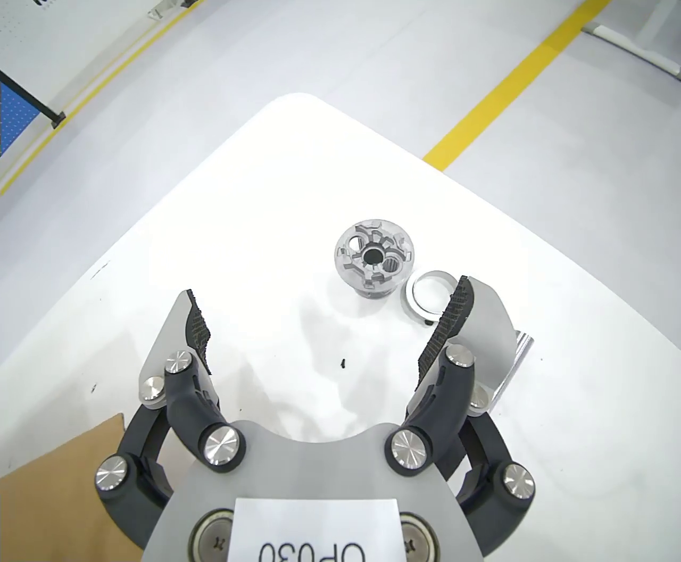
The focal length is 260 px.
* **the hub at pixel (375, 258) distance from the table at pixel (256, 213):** 17cm
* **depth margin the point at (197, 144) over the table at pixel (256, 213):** 100cm
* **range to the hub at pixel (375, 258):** 19cm
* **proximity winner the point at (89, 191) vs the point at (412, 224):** the point at (412, 224)
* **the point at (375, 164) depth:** 28cm
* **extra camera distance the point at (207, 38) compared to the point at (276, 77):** 28cm
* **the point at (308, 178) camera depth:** 30cm
